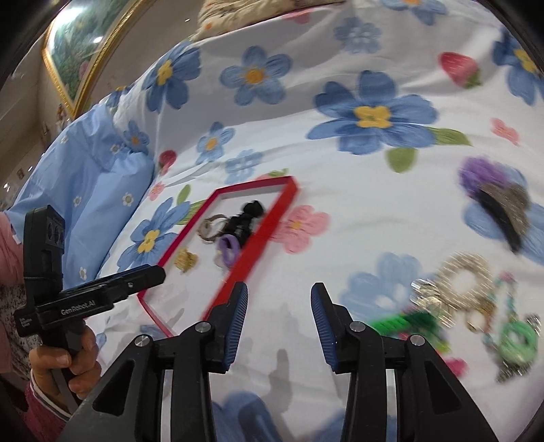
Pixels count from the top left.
How far is pixel (408, 218) to pixel (276, 209)? In mm, please.
~173mm

Does the gap between the lens and pixel (190, 144) exceed 1000mm? Write 1 for yes and 0 for no.
0

In the actual world, pixel (139, 155) is how far from pixel (257, 144)? In mm, please.
~534mm

What depth does the camera see pixel (263, 73) at? In mm, please.
~397mm

